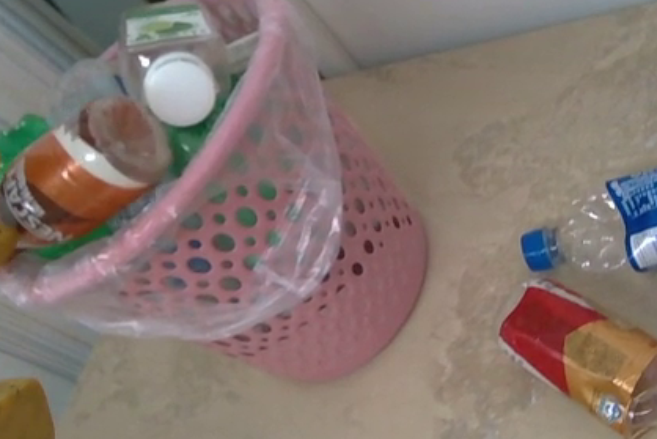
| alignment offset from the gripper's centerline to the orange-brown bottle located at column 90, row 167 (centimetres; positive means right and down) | [-13.7, 6.0] |
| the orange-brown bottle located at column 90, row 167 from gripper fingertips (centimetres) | 26.0 |
